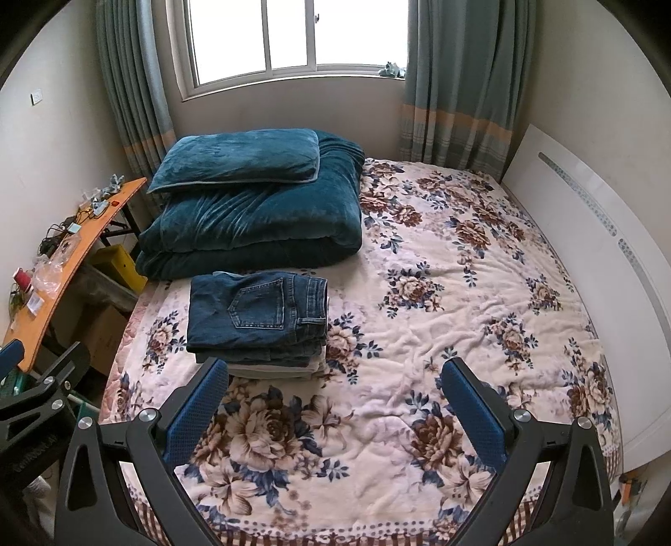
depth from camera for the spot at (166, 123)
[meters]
~1.299 meters.
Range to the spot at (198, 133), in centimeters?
~147.3 centimeters.
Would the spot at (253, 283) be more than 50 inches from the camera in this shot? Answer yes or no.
No.
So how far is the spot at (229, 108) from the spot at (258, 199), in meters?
~1.071 meters.
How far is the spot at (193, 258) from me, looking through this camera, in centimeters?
~90.9 centimeters.
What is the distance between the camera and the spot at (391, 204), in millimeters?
~1178 millimeters.
